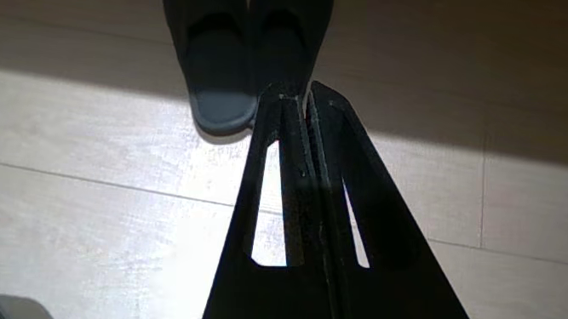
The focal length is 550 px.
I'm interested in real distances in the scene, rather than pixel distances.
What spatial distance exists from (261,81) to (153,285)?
0.881 feet

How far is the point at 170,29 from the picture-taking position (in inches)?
27.90

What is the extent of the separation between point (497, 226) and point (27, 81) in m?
0.613

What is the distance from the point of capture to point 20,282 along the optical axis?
2.031ft

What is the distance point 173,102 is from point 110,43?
11.8 cm

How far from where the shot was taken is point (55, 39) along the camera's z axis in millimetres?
696

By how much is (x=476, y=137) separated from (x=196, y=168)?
0.358m

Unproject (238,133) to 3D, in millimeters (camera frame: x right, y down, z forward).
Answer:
(-58, -33, 677)

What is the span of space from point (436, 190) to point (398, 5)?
0.260 m

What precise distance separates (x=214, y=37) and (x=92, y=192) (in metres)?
0.243

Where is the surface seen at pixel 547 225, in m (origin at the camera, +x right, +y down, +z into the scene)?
(0.322, 0.079, 0.692)

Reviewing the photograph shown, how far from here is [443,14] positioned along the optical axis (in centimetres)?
75.5

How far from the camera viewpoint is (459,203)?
0.688 metres

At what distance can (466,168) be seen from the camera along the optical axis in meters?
0.700

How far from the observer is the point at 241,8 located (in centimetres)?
69.5

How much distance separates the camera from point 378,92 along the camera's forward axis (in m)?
0.717

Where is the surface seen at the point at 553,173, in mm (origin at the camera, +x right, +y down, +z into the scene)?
(339, 16, 709)

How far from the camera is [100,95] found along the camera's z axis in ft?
2.242
